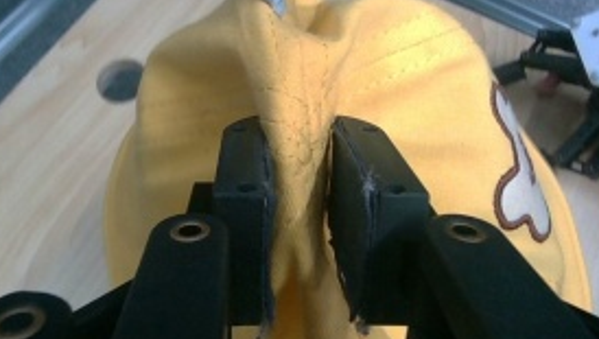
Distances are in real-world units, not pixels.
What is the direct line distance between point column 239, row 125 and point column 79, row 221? 33.0 centimetres
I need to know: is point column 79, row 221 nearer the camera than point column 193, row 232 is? No
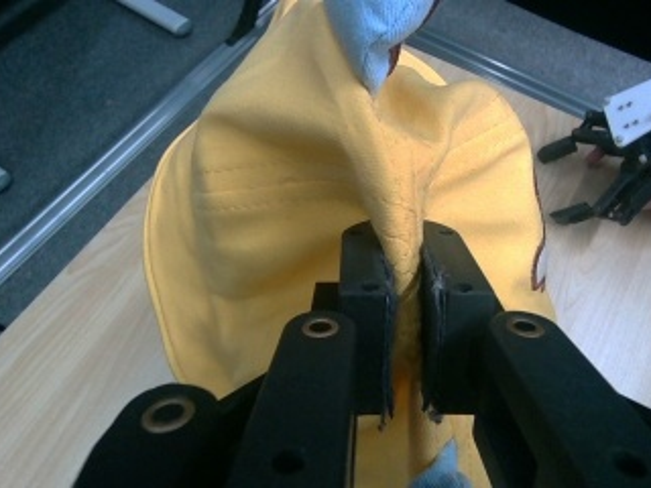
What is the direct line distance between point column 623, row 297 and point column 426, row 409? 45.1 centimetres
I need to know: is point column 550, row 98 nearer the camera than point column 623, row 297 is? No
